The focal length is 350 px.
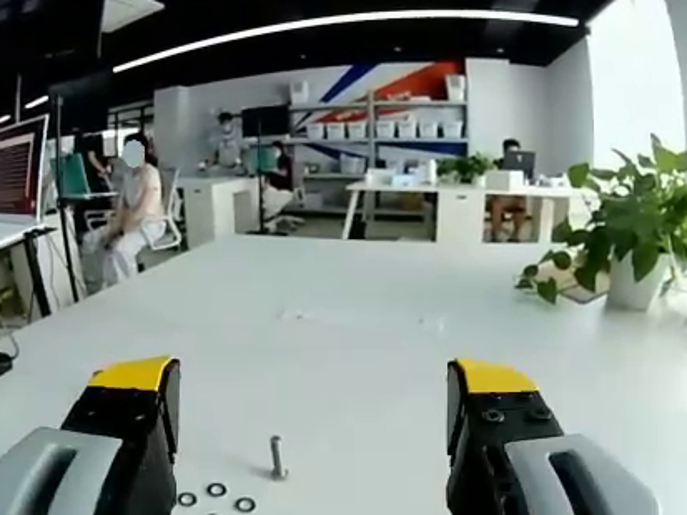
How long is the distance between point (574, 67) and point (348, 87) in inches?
144.99

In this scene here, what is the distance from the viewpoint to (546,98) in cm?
456.3

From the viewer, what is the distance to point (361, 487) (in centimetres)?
28.0

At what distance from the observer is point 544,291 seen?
0.604m

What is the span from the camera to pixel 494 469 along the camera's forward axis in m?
0.060

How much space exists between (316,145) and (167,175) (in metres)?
3.697

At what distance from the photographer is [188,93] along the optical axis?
18.556ft

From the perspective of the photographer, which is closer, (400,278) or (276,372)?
(276,372)

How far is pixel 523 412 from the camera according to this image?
7.9 cm

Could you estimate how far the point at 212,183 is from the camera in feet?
11.238

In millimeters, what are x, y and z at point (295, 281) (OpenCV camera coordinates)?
(-110, 56, 807)

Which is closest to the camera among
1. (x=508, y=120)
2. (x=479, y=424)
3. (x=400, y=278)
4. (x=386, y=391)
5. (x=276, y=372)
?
(x=479, y=424)

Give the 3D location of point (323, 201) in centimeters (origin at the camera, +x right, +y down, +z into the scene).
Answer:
(-32.1, -91.0, 569.5)

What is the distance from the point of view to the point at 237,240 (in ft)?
3.894

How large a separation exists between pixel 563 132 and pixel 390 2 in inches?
119.19

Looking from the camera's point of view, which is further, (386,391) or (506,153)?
(506,153)

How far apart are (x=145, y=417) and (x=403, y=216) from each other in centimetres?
505.7

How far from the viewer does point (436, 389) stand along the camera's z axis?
16.83 inches

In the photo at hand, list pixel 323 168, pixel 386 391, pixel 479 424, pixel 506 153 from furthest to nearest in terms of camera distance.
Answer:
1. pixel 323 168
2. pixel 506 153
3. pixel 386 391
4. pixel 479 424

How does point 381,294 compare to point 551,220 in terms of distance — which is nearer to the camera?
point 381,294

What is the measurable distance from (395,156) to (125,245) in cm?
437.0

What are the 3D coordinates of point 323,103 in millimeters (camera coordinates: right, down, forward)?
(-296, -2561, 5472)

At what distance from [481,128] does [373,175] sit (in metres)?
2.720
